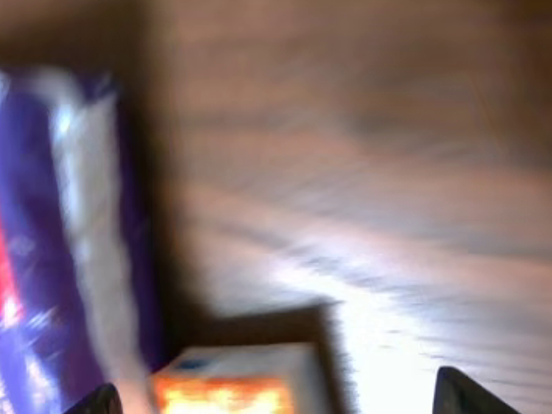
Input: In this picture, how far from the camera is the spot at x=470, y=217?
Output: 14.1 centimeters
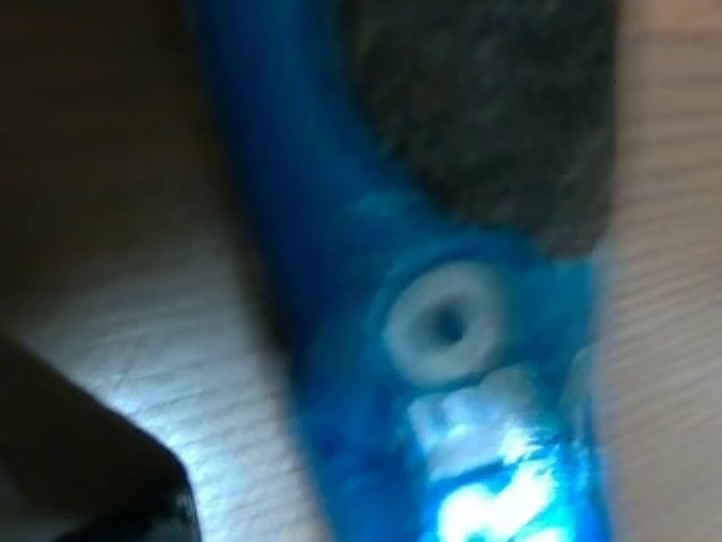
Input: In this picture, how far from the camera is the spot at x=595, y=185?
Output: 11.8 centimeters
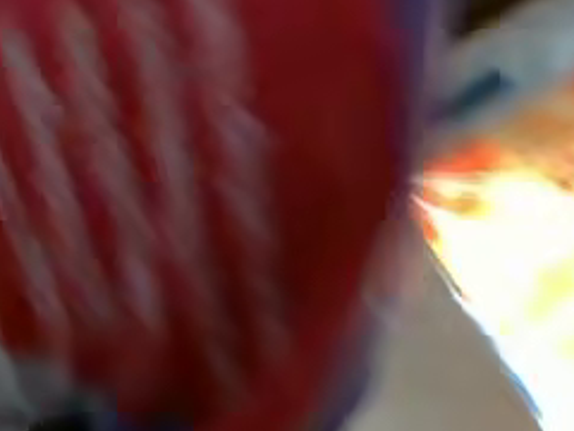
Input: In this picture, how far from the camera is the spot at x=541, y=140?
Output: 9.7 centimeters
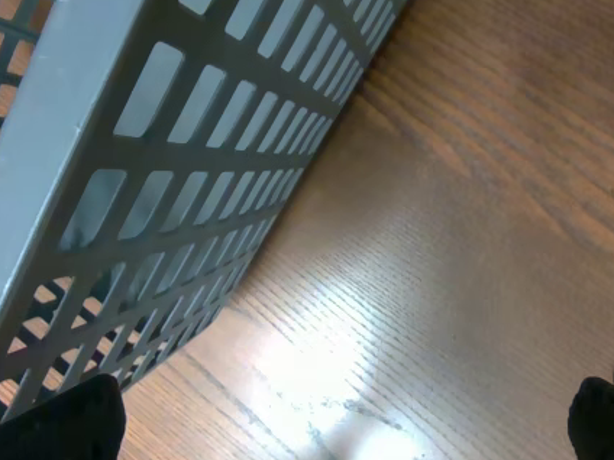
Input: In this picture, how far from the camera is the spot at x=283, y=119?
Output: 22.1 centimeters
